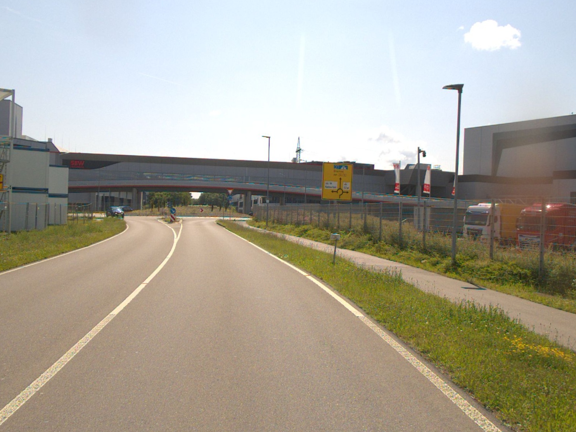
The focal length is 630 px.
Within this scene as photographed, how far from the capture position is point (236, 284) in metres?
12.8

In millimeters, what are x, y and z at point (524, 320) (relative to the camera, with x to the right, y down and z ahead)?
(3546, 1497, 9574)

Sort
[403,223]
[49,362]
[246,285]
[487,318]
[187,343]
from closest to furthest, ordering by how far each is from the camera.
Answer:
[49,362]
[187,343]
[487,318]
[246,285]
[403,223]

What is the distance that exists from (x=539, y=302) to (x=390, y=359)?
7.12 metres

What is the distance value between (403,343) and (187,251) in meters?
16.7

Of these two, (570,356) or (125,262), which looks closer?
(570,356)

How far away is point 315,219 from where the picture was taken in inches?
1622

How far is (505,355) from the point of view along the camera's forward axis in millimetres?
6775

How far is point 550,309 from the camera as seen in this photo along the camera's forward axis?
448 inches

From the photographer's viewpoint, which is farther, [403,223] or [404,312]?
[403,223]

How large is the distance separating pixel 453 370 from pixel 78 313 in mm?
5578

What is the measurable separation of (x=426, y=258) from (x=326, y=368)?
14406 mm

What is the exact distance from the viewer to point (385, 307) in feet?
32.9

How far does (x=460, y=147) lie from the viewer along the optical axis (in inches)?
723

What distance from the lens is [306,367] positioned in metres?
6.22

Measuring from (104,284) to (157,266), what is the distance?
13.4 feet

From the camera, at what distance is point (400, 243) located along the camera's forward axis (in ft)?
82.4

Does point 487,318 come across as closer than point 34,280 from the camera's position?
Yes

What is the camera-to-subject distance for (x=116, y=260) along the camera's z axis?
18.9 metres

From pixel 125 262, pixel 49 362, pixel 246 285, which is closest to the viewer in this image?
pixel 49 362

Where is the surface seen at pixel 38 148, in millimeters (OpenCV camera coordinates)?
(-17245, -4461, 42539)

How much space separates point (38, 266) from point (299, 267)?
7.08 m

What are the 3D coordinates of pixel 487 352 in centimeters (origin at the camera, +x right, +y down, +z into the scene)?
(206, 134, 655)
